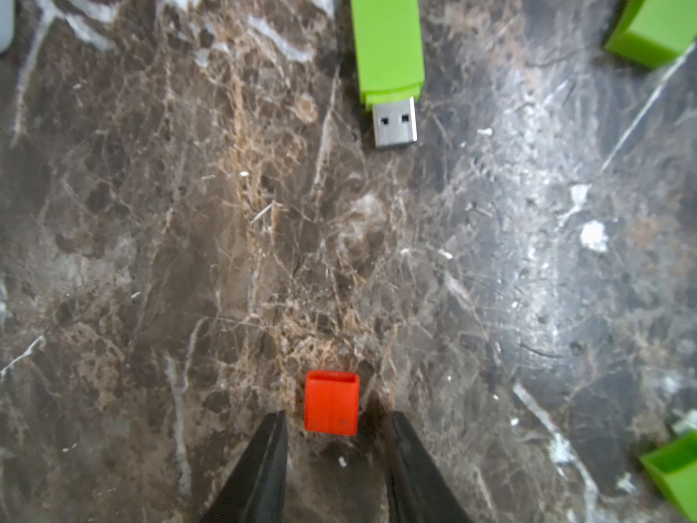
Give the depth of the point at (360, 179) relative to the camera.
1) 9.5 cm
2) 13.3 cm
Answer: 1) 9.5 cm
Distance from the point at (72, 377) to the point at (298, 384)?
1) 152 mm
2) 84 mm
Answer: 2) 84 mm
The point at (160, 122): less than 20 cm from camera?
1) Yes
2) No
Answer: 1) Yes
